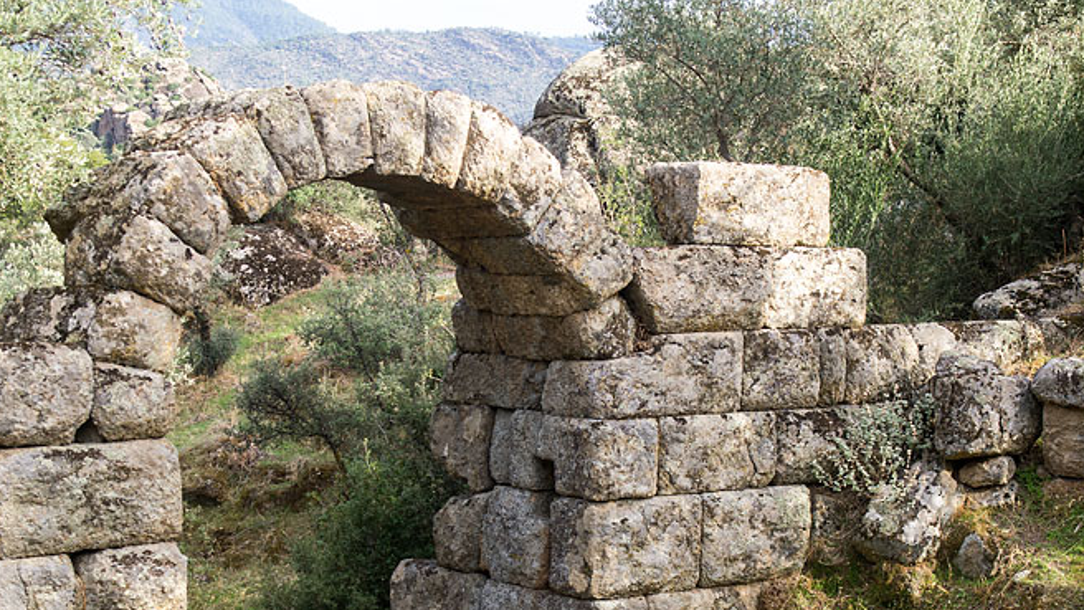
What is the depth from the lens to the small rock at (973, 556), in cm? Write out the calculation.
Edges: (973, 532), (973, 579)
Real size parallel to the image plane ≈ 30.4 cm
Size in pixels = 579 − 532 = 47 px
Focal length ≈ 1330 px
Depth = focal length × real size / size in pixels = 1330 × 30.4 / 47 = 860.3 cm
